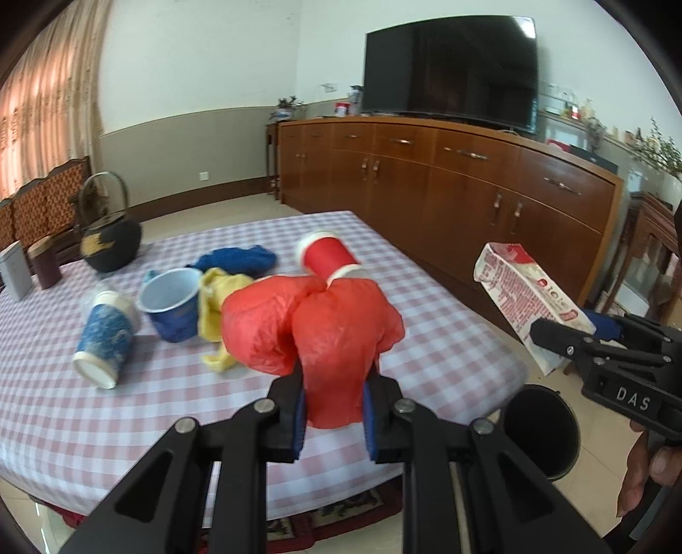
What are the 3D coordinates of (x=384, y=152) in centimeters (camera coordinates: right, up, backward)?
(25.9, 69.2, -116.6)

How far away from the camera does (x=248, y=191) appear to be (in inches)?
99.84

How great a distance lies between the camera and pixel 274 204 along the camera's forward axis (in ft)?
7.459

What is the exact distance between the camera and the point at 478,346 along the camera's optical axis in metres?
0.251

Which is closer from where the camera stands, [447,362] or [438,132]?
[447,362]

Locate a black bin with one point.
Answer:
[541,430]

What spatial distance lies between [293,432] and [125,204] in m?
0.499

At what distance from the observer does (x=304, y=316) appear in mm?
110

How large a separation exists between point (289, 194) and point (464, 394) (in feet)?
7.204

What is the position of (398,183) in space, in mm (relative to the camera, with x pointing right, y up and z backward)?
(318, 520, -1172)

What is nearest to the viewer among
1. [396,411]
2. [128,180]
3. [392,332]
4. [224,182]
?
[396,411]

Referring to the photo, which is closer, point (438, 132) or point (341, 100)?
point (438, 132)

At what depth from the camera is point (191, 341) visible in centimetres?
25.0

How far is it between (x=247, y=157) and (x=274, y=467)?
2772mm

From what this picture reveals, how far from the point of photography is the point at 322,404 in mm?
100

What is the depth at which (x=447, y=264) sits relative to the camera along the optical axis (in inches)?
42.84

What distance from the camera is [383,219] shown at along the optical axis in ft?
4.381

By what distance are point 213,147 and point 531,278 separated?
271.4 centimetres

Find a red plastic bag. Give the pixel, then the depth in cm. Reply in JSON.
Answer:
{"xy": [315, 333], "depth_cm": 10.2}
